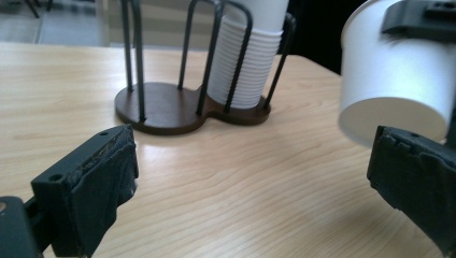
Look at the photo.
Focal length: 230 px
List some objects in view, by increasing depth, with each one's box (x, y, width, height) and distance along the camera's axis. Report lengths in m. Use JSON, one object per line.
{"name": "white paper cup", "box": [339, 0, 117, 146], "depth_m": 0.122}
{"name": "dark wooden cup holder", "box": [115, 0, 181, 135], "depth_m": 0.266}

